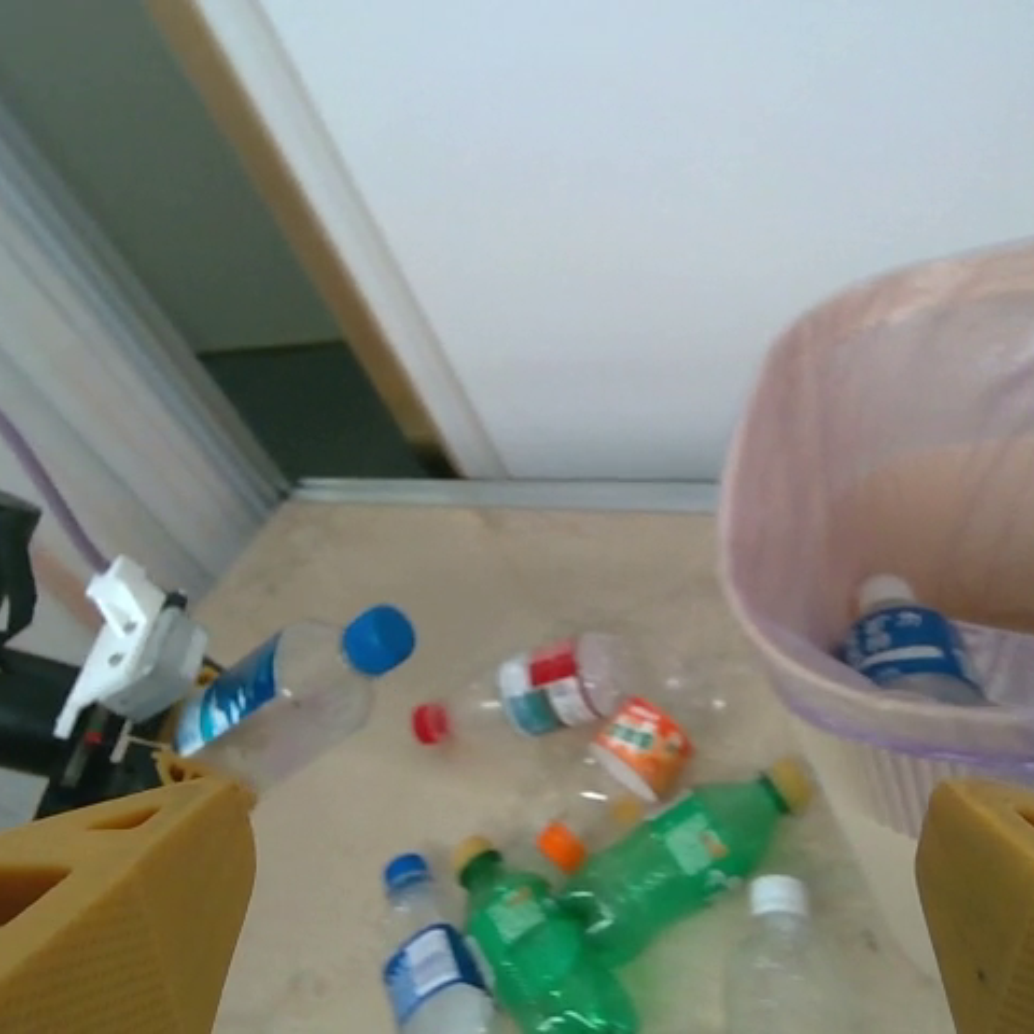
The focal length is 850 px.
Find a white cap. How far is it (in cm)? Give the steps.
Position in the image: (772, 892)
Endpoints: (750, 896), (806, 896)
Span in the image = 806 − 750 = 56 px
Physical span ≈ 3.0 cm
Distance from the camera = focal length × physical span ÷ span in the image = 850 × 3.0 ÷ 56 = 45.5 cm
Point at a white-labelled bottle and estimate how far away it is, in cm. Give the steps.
Position in the image: (434, 979)
Endpoints: (386, 962), (462, 937)
Span in the image = √((462 − 386)² + (962 − 937)²) = 80 px
Physical span ≈ 4.7 cm
Distance from the camera = focal length × physical span ÷ span in the image = 850 × 4.7 ÷ 80 = 49.9 cm
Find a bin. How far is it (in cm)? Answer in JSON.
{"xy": [1026, 429], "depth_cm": 42.7}
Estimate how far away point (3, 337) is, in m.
0.82
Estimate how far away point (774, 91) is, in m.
0.58
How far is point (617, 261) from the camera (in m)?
0.73
